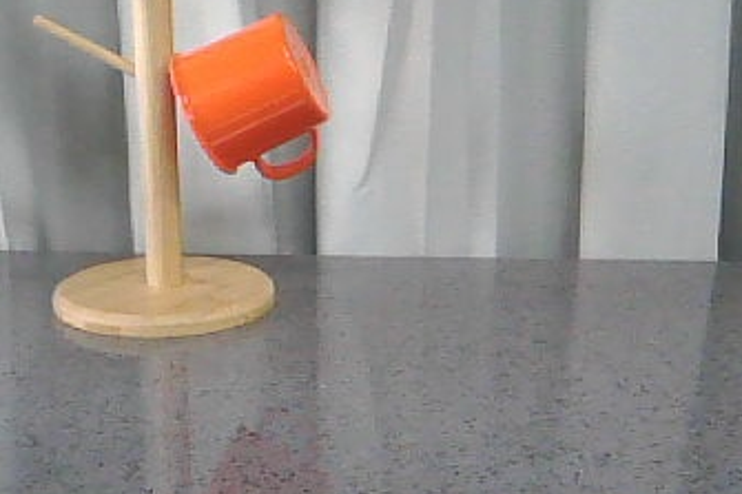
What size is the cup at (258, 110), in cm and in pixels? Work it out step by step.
Real size ≈ 9.1 cm
Edge pixels: (227, 35), (287, 179)
Size in the image = √((287 − 227)² + (179 − 35)²) = 156 px
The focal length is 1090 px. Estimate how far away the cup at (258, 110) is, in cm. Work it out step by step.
Distance = focal length × real size / size in the image = 1090 × 9.1 / 156 = 63.6 cm
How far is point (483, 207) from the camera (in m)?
0.766
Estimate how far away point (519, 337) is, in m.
0.611
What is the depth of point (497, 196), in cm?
76.3
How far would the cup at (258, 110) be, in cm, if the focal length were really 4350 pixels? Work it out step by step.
Distance = focal length × real size / size in the image = 4350 × 9.1 / 156 = 253.8 cm
